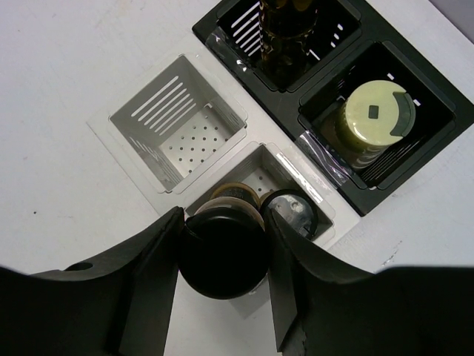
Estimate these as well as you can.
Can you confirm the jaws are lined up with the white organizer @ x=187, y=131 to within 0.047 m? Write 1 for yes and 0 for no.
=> 0
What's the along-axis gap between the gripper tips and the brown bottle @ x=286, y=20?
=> ~11.7 cm
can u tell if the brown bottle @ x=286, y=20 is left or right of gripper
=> Right
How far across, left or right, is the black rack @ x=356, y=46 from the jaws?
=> Right: 9.0 cm
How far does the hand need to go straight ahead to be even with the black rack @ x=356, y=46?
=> ~12.3 cm
